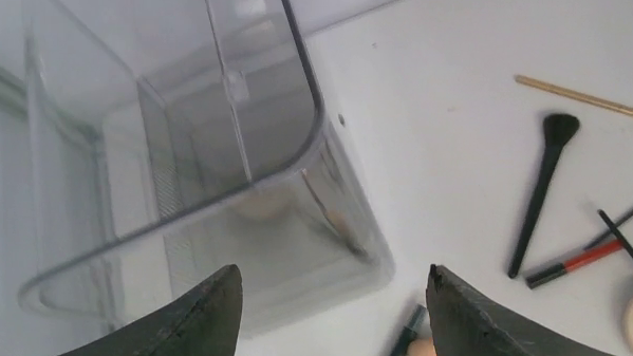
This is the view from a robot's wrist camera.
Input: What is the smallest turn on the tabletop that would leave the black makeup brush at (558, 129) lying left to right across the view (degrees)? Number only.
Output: 71
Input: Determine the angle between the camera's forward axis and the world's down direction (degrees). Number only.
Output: 27
